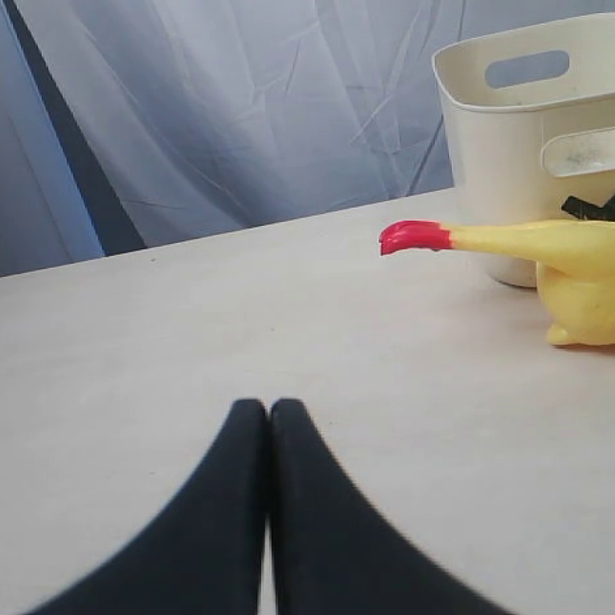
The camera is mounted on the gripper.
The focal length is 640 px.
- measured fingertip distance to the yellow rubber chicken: 13.0 inches
